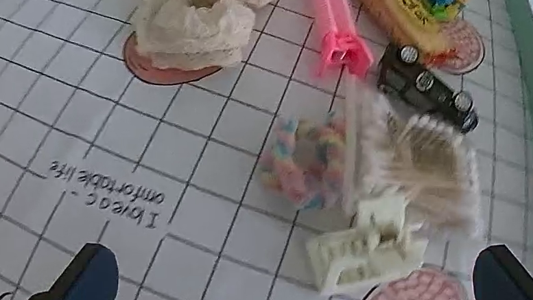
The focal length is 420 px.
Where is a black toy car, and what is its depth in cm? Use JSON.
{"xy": [403, 75], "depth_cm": 24.3}
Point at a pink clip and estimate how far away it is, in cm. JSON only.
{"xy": [342, 47], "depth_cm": 25.2}
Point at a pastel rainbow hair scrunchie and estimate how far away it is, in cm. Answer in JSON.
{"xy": [312, 187], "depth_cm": 19.7}
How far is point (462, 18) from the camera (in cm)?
33.1
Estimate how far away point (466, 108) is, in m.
0.237
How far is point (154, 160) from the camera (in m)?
0.213
